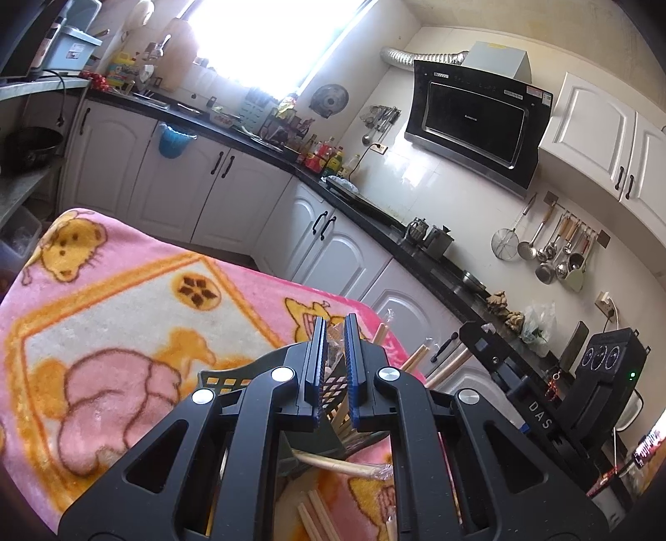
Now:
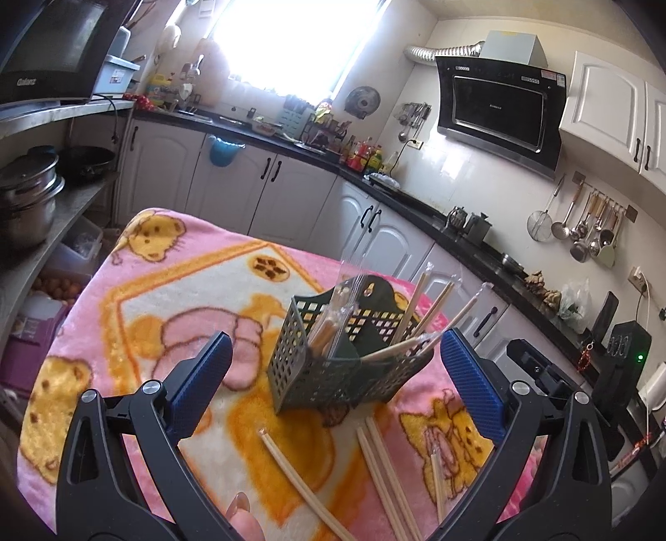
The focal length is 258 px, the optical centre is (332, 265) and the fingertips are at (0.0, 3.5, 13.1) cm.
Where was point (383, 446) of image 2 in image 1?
[330, 521]
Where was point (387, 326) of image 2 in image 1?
[333, 390]
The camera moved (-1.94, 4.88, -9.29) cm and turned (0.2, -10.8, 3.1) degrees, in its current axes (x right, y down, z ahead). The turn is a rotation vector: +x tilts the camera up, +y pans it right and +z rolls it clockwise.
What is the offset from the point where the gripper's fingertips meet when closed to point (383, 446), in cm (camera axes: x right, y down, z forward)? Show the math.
Same point in image 1: (330, 521)
Lens distortion: too large to triangulate
Depth by eye ≈ 25.8 cm
Right of the camera ≈ 6.3 cm
Down from the camera ≈ 22.6 cm
Offset = (right, down, depth) - fingertips = (6.3, 22.6, 25.8) - (0.0, 3.5, 13.1) = (6.3, 19.1, 12.7) cm
Between the fingers? no
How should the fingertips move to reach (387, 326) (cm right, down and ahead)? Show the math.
Same point in image 1: (333, 390)
Lens distortion: too large to triangulate
Depth by eye ≈ 34.1 cm
Right of the camera ≈ 7.5 cm
Down from the camera ≈ 8.4 cm
Offset = (right, down, depth) - fingertips = (7.5, 8.4, 34.1) - (0.0, 3.5, 13.1) = (7.5, 4.9, 21.0) cm
Between the fingers? no
